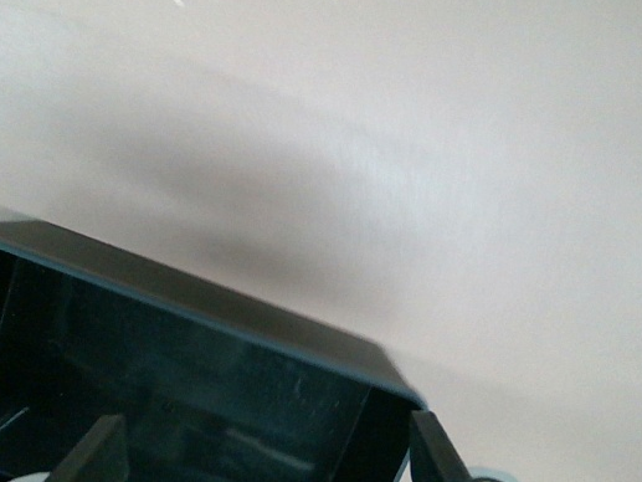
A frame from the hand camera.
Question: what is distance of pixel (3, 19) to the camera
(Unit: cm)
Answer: 34.2

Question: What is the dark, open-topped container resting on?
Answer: A pale, plain surface

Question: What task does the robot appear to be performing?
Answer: The gripper appears to be reaching toward a dark, open container, although the exact goal is unclear.

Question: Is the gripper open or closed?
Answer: Open

